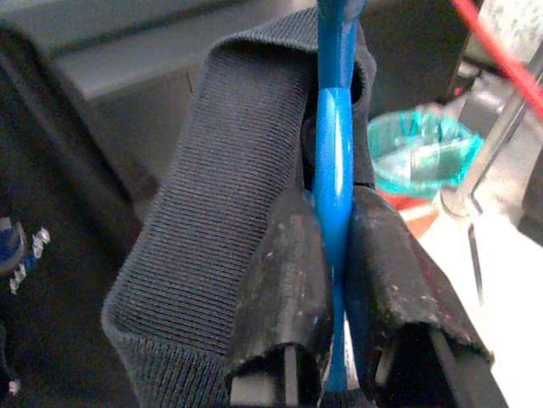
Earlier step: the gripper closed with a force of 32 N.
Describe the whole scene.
Two dark gripper fingers close around a shiny blue piece in the middle, with dark grey ribbed fabric hanging behind it. To the right in the background are a container with a teal liner, a metal pole and a bright white surface. More dark material is on the left, and a blurry red strip crosses the top right corner.

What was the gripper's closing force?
32 N

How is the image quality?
The image is a bit soft and grainy, with an overexposed area at the lower right.

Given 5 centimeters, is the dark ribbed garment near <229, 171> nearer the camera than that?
No

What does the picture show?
A dark gripper holds a glossy blue object, possibly a hanger, in front of dark ribbed fabric.

